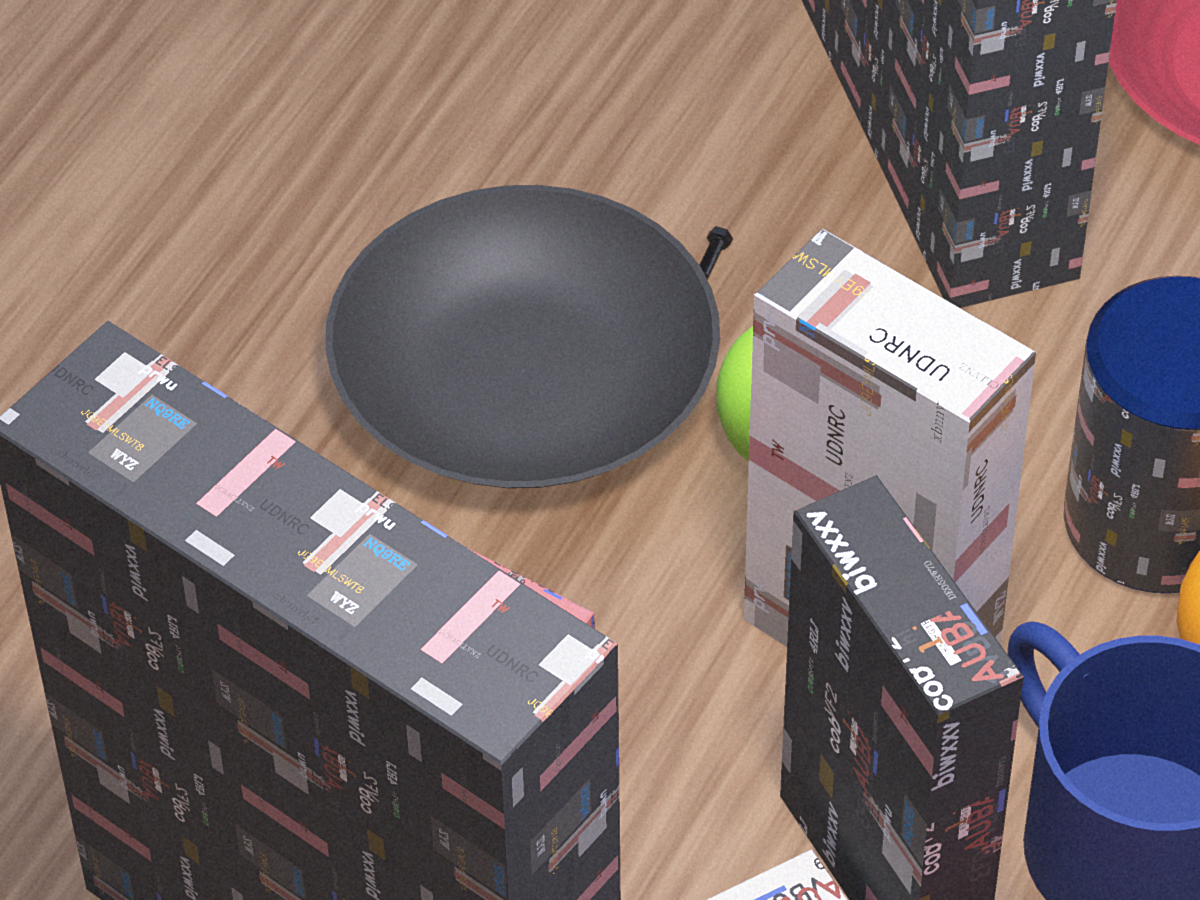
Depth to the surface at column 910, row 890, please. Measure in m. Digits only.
1.36
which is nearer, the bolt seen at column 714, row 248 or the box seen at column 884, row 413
box
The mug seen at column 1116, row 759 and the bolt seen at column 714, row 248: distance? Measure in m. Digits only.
0.29
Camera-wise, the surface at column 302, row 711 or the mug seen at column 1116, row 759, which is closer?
surface at column 302, row 711
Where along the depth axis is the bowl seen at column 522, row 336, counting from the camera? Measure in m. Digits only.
1.59
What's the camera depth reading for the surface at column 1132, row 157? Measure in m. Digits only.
1.66
